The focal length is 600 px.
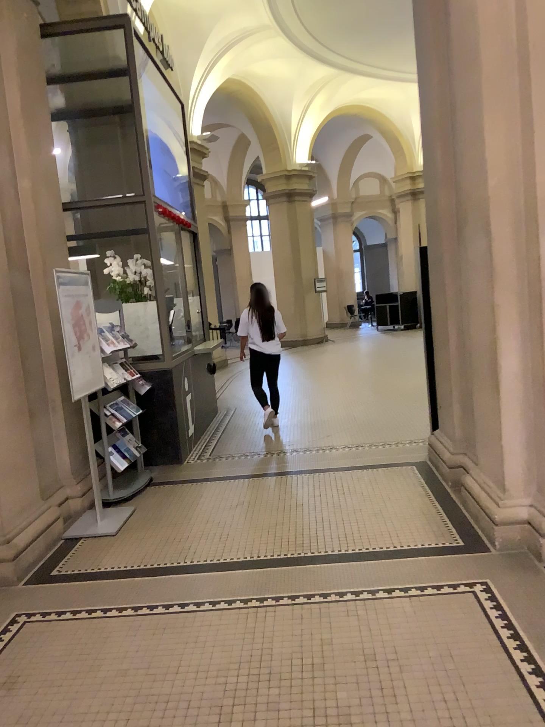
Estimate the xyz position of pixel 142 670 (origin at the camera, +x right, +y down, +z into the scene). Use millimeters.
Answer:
(-554, 1299, 2539)

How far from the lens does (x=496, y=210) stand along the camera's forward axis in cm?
325

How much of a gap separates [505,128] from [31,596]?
11.6ft

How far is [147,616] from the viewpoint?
9.77 ft

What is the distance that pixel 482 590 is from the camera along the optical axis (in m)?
2.91

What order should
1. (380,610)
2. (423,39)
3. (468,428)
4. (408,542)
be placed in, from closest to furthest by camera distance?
(380,610) < (408,542) < (468,428) < (423,39)

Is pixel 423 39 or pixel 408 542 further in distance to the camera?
pixel 423 39

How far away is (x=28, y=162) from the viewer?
4.36 m

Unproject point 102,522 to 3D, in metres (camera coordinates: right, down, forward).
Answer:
(-1.21, 1.14, 4.27)

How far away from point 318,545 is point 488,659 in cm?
133

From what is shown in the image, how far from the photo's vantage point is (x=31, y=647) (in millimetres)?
2797

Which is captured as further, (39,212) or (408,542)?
(39,212)

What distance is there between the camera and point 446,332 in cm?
453

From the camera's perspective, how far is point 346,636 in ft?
8.68

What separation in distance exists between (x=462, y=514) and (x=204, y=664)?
2045 mm

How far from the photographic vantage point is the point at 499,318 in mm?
3266

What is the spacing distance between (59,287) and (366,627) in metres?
2.88

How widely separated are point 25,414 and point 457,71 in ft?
11.3

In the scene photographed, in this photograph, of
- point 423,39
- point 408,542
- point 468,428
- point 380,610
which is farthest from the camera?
point 423,39

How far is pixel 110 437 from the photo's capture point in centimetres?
468

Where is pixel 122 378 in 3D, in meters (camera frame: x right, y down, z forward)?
(-1.22, 0.13, 4.84)

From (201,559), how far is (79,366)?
1.56m
